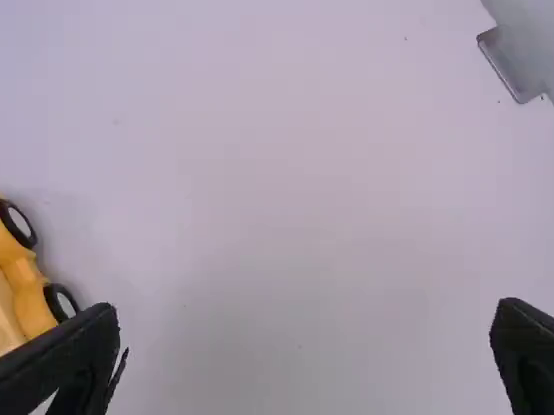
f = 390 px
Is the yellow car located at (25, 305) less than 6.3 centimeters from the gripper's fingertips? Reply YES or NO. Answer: NO
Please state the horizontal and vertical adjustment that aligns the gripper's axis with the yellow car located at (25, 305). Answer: 12.1 centimeters left, then 4.9 centimeters down
